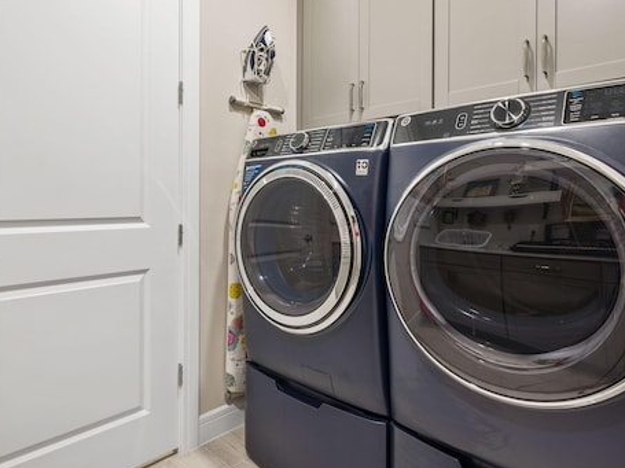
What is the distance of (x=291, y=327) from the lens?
4.51ft

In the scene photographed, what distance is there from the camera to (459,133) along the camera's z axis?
3.54 ft

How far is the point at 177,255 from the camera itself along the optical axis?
1.64 m

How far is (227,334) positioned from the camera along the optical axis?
1.78 m

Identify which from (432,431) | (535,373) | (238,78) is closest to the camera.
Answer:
(535,373)

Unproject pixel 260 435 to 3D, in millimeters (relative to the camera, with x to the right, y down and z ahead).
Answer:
(-212, 797, 1562)

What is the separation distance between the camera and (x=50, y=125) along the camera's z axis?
125 centimetres

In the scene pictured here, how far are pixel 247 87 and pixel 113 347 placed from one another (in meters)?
1.30

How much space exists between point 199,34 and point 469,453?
1.79m

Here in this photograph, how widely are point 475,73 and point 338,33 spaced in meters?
0.73

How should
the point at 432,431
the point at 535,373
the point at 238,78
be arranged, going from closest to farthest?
1. the point at 535,373
2. the point at 432,431
3. the point at 238,78

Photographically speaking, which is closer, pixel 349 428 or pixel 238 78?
pixel 349 428

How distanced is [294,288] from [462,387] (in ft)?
2.06

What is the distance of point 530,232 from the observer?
0.97 m

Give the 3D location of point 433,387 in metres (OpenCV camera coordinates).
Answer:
(0.32, 0.41, 1.11)

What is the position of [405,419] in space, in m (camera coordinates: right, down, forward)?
(0.26, 0.54, 1.18)

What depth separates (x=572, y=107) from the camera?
95cm

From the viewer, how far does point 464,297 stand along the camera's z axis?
1.08 m

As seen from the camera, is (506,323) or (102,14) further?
(102,14)

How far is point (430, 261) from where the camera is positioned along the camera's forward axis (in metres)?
1.11

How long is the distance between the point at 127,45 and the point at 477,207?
1.35 metres

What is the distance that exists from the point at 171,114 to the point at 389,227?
1026 mm

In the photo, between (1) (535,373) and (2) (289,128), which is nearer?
(1) (535,373)
